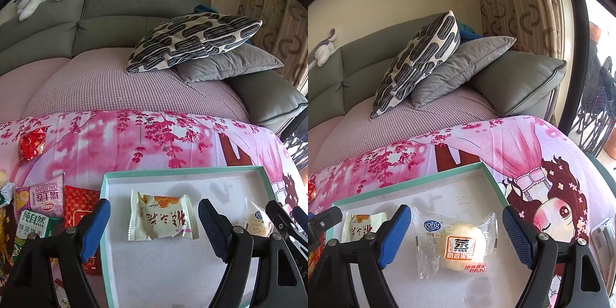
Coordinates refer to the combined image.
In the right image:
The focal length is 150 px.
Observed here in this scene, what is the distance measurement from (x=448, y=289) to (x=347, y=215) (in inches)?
7.99

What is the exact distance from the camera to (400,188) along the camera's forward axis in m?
0.21

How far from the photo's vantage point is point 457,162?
0.27m

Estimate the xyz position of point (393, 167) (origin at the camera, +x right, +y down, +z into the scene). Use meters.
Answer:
(-0.138, 0.025, 0.269)

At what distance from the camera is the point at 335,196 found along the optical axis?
22.2 centimetres

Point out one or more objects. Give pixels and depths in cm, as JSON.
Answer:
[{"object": "cake packet", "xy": [456, 246], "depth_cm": 11.8}]

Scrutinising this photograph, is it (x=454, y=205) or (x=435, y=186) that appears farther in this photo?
(x=435, y=186)

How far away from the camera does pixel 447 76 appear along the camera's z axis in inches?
16.19

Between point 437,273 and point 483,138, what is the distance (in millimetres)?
260

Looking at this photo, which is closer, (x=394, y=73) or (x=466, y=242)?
(x=466, y=242)

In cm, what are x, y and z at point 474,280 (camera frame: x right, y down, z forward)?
(1.7, 15.0, 12.5)

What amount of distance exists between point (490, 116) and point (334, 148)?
0.53 meters

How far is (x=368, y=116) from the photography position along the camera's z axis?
17.59 inches

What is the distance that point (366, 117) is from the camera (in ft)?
1.45

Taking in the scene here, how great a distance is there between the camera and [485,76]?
1.445ft

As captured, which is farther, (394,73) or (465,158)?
(394,73)

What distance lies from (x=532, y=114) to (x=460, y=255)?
45.8 cm

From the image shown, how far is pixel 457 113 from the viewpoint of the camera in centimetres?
40.5
